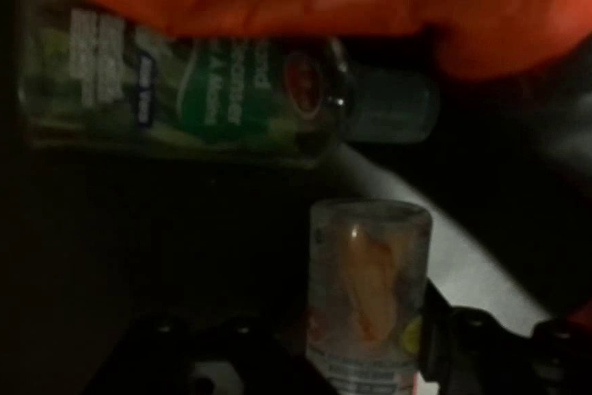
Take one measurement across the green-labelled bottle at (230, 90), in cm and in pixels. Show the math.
Physical size ~ 11.5 cm
Endpoints: (18, 70), (438, 110)
Size in pixels = sqrt((438 - 18)**2 + (110 - 70)**2) = 422 px
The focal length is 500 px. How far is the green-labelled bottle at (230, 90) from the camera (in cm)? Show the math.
Depth = focal length * physical size / size in pixels = 500 * 11.5 / 422 = 13.6 cm
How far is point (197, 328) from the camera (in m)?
0.167
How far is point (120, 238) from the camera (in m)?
0.154
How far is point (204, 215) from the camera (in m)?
0.160
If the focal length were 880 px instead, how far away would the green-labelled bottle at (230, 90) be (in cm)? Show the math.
Depth = focal length * physical size / size in pixels = 880 * 11.5 / 422 = 24.0 cm
